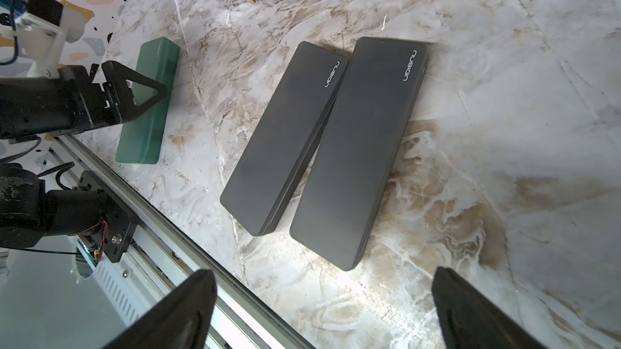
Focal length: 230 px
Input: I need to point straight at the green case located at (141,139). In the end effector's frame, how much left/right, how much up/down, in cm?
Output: 28.3 to the left; 5.7 down
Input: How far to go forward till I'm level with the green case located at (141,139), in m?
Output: 0.257
